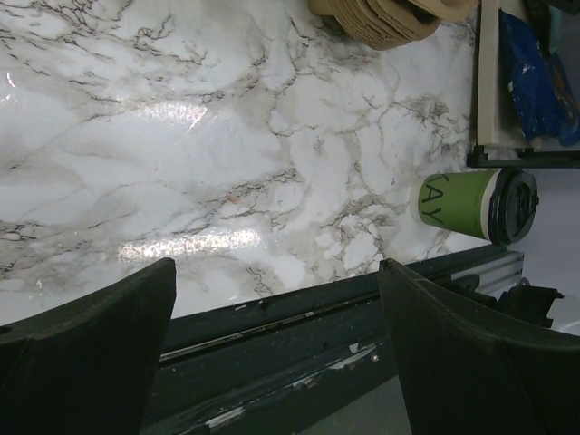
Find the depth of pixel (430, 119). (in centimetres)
Somewhere near 46.1 cm.
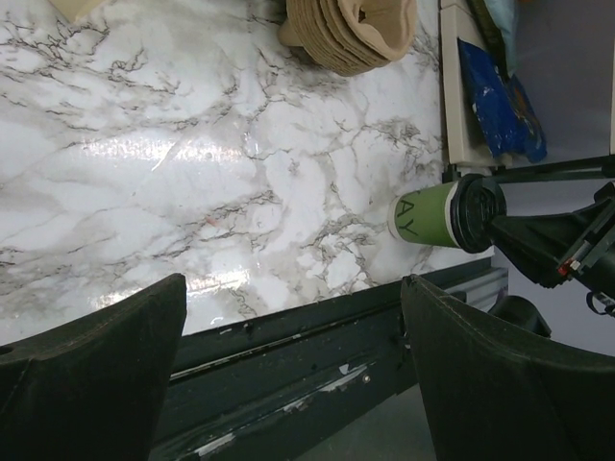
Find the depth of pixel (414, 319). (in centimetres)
Somewhere near 13.2 cm.
